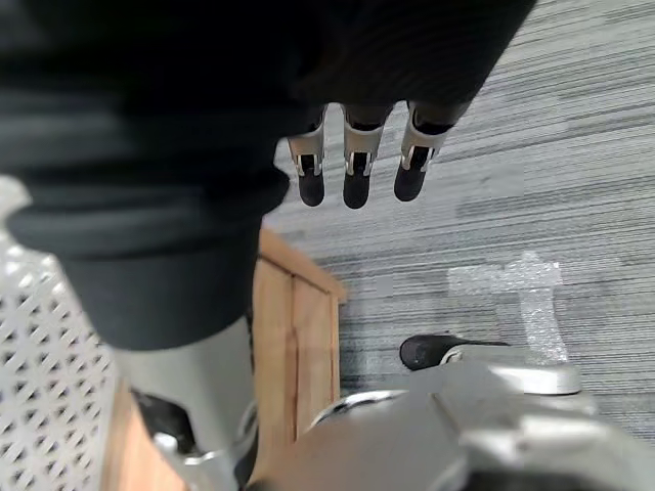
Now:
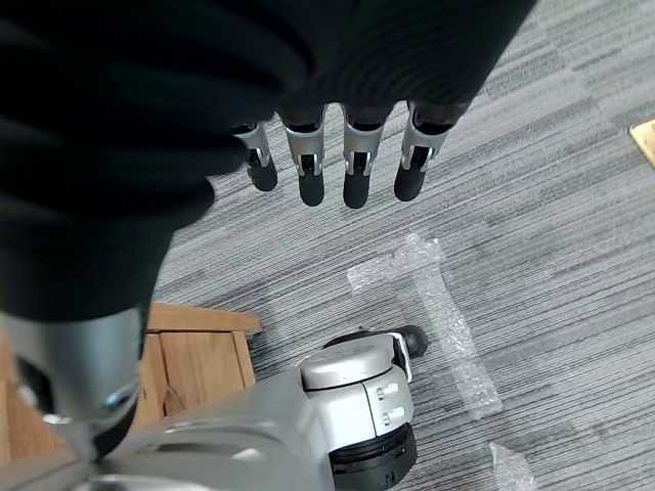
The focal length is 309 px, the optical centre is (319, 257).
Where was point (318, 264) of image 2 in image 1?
[419, 255]
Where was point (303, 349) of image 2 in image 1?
[383, 332]
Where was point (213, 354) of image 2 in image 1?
[318, 308]
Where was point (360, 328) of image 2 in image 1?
[447, 331]
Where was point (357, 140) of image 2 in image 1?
on the gripper
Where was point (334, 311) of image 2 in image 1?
[423, 305]
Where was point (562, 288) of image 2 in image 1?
out of view
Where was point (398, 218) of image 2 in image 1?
[518, 231]
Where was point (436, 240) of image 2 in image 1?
[556, 265]
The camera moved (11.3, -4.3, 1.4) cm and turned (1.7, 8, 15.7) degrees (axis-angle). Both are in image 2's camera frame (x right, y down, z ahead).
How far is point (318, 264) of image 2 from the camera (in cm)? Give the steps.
In image 1: (419, 255)
Lens distortion: small
Corrected for the turn = (419, 255) rotated by (-1.7, -8, -15.7) degrees = (371, 244)
Disparity in x = 371 - 318 = 53 px
Pixels from centre = 371 - 319 = 52 px
Depth = (focal length · move right - pixels from centre · move ahead) / disparity = (309 · 11.3 - 52 · 1.4) / 53 = (3491.7 - 72.8) / 53 = 3418.9 / 53 = 64.5 cm
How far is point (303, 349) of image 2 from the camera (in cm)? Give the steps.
In image 1: (383, 332)
Lens distortion: small
Corrected for the turn = (383, 332) rotated by (-1.7, -8, -15.7) degrees = (359, 326)
Disparity in x = 359 - 303 = 56 px
Pixels from centre = 359 - 319 = 40 px
Depth = (focal length · move right - pixels from centre · move ahead) / disparity = (309 · 11.3 - 40 · 1.4) / 56 = (3491.7 - 56) / 56 = 3435.7 / 56 = 61.4 cm
